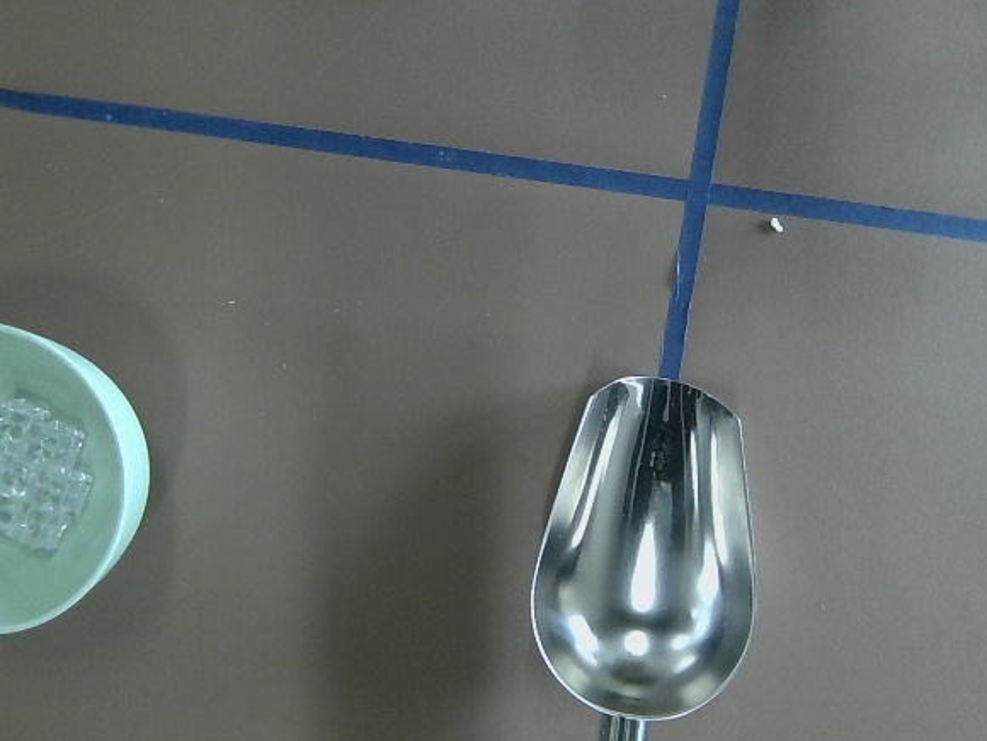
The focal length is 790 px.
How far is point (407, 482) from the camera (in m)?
0.381
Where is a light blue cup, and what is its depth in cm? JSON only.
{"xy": [43, 585], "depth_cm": 36.3}
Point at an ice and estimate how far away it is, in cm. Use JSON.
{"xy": [43, 482], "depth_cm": 37.1}
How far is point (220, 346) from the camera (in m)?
0.383
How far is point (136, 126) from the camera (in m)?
0.381
